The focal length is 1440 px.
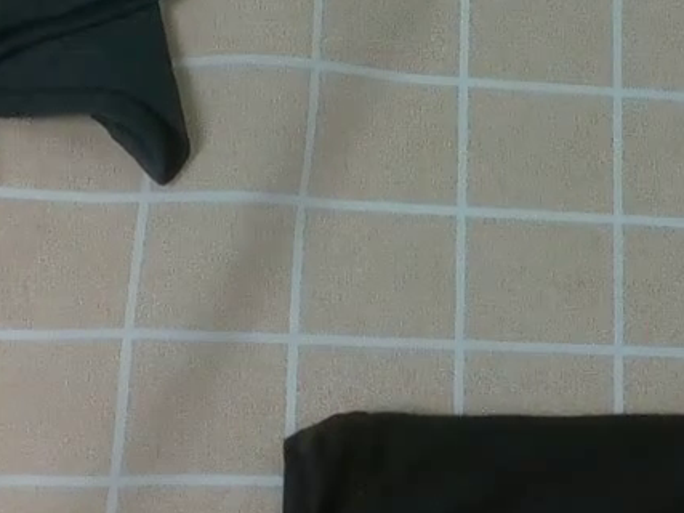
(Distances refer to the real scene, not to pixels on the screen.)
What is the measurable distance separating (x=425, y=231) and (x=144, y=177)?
8.2 centimetres

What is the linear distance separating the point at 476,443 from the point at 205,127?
0.12 m

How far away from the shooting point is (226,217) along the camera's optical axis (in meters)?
0.42

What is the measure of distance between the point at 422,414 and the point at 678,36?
0.469ft

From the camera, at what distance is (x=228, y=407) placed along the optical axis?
0.41 metres

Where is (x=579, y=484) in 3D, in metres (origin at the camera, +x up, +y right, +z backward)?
(-0.065, 0.067, -0.408)

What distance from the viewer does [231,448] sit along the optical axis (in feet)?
1.34

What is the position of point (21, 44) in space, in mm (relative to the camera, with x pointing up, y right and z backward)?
(59, -88, -411)

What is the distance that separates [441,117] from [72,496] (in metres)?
0.15

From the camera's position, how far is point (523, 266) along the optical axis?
16.70 inches

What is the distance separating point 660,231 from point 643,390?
0.05 metres

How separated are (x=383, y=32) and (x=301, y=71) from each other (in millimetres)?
28

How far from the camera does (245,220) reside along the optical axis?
0.42 m

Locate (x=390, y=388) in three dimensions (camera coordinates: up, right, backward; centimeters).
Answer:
(-3.8, 1.4, -41.5)

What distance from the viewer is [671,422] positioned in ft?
1.37

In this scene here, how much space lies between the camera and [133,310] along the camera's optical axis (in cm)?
41.0

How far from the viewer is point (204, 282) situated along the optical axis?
16.25 inches

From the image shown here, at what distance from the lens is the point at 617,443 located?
413 mm
